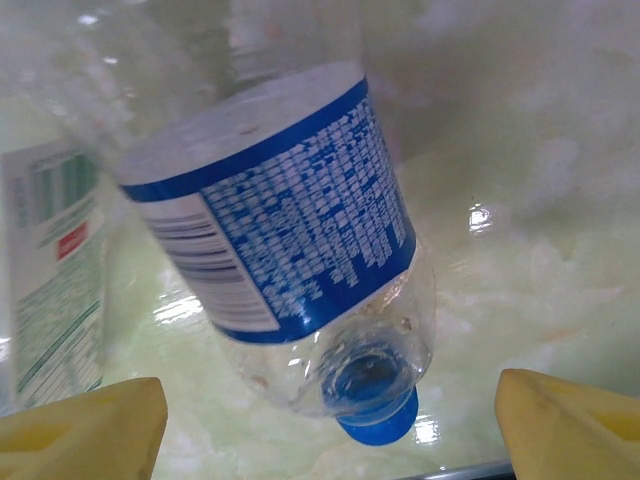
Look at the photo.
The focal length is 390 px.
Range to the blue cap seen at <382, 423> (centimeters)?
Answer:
13.0 cm
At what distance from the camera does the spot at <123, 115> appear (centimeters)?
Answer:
11.9 cm
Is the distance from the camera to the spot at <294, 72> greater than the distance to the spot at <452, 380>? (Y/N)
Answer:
N
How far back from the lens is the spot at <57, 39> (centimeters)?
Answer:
11.2 cm
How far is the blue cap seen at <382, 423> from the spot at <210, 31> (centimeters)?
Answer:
13.2 cm
